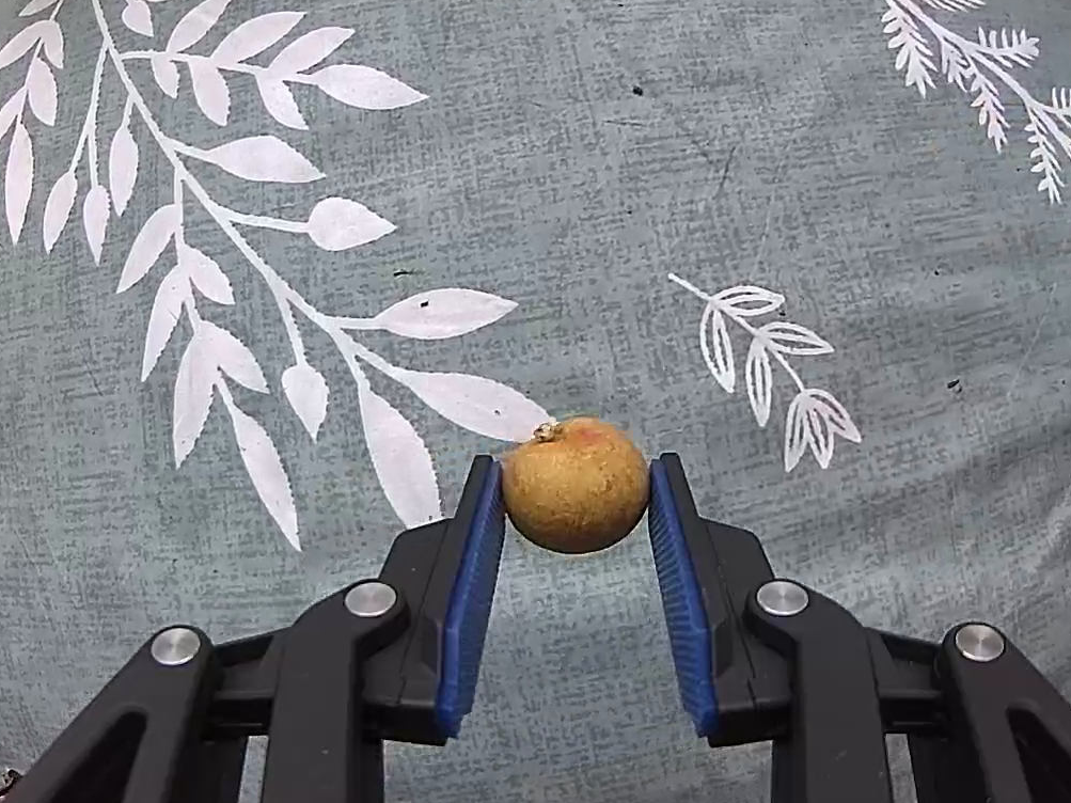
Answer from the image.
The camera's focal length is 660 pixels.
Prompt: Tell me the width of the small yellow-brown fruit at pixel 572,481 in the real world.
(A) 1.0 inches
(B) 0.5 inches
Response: (A)

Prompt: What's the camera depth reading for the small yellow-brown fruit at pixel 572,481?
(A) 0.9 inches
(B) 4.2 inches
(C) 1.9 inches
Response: (B)

